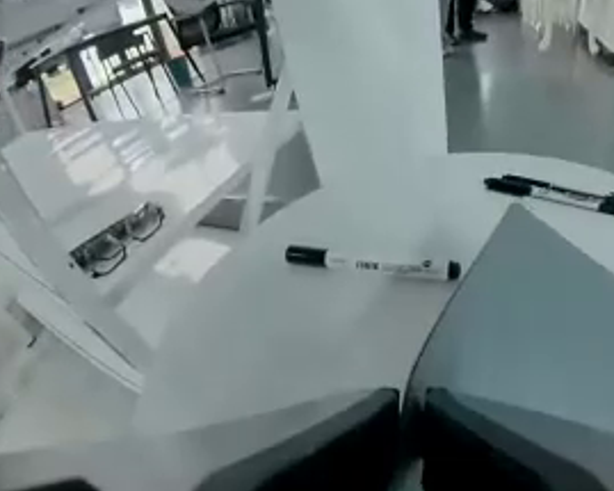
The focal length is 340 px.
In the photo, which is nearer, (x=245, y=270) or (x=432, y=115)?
(x=245, y=270)

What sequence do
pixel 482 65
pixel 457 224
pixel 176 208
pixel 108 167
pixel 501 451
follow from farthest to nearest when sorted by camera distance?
pixel 482 65
pixel 108 167
pixel 176 208
pixel 457 224
pixel 501 451

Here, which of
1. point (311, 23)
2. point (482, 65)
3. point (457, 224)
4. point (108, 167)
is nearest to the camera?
point (457, 224)

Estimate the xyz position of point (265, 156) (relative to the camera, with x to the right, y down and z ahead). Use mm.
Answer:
(-76, -155, 615)

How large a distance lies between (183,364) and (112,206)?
0.472m

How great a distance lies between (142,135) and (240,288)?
2.680ft

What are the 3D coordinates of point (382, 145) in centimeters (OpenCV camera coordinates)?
(12.5, -17.5, 57.0)

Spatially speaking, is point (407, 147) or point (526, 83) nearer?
point (407, 147)

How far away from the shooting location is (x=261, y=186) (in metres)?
0.616

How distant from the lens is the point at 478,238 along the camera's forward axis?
254 millimetres

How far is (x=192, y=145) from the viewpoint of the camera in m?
0.755

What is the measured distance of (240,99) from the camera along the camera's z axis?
2.350 metres

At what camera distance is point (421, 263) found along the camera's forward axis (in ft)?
0.796

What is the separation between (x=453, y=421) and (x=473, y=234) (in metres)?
0.213

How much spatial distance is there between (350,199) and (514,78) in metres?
2.195

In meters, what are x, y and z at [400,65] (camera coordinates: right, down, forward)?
(0.129, -0.275, 0.466)

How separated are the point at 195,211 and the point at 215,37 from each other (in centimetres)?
240.7

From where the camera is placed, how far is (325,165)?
64.7 cm

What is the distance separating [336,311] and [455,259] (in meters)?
0.099

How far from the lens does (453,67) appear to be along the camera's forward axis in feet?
6.863

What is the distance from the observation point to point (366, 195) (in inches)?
13.51

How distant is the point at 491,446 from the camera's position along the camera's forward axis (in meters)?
0.064

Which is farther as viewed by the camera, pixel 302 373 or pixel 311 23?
pixel 311 23
